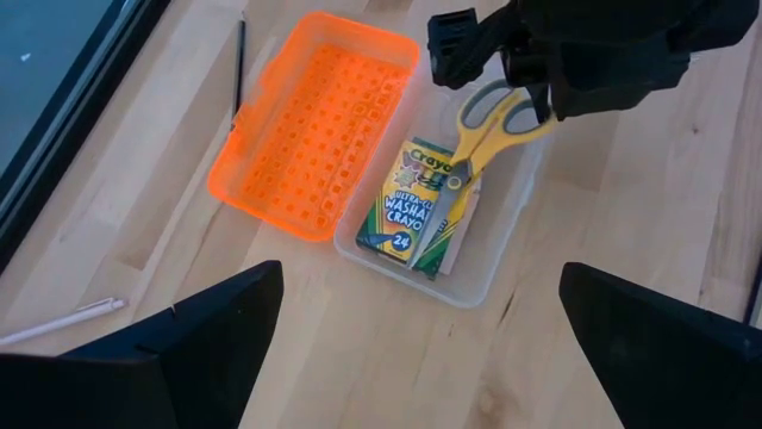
Shifting the gripper to the camera's left: is that moving closer to the pale stick located at column 60, row 322?
1) no
2) yes
2)
If the dark pencil located at column 239, row 66 tows the pale stick located at column 60, row 322 behind it, which way is the pair heading in the image, left or right?
1) right
2) left
1)
Which direction would be a mistaken instruction for sliding from the yellow-handled scissors located at column 500, row 120 over to the dark pencil located at column 239, row 66 in this image, right or left?
1) left
2) right
2)
